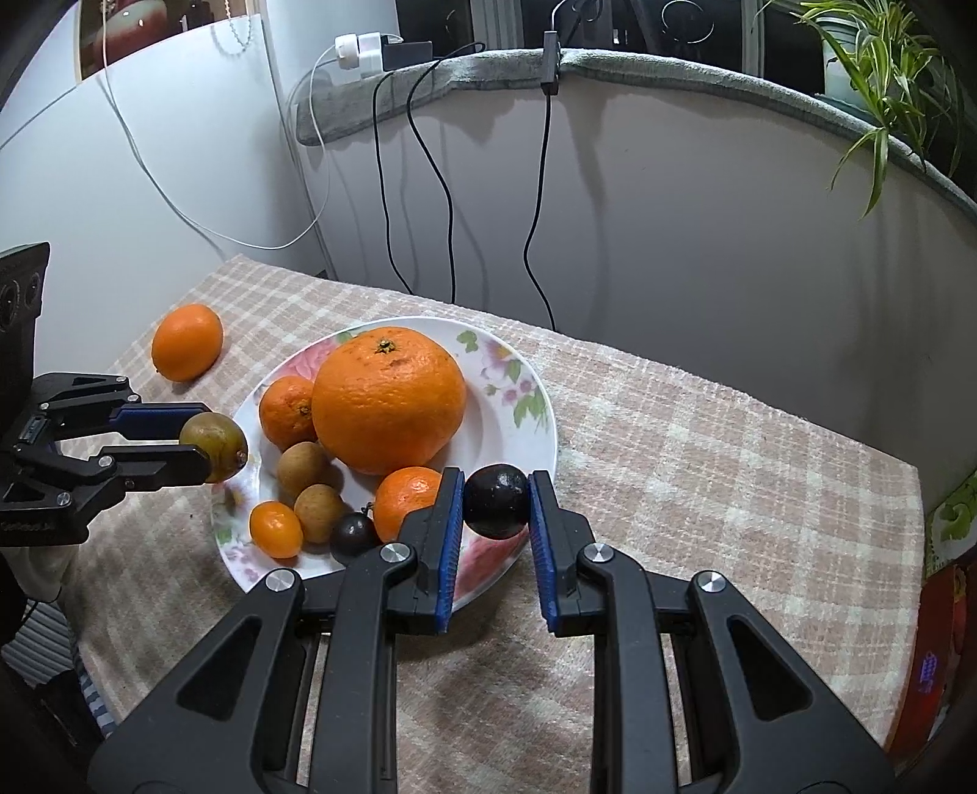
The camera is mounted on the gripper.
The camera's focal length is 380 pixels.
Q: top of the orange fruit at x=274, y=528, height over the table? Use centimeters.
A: 3.9 cm
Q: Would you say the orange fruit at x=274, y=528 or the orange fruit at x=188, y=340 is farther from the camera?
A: the orange fruit at x=188, y=340
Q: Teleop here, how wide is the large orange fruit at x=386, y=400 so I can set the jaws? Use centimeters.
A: 7.1 cm
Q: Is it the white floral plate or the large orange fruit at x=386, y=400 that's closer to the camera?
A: the large orange fruit
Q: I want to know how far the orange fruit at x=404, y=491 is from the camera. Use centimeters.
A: 14.1 cm
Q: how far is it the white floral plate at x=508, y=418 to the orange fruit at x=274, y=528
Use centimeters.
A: 12.0 cm
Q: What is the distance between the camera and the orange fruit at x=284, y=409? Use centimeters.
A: 17.0 cm
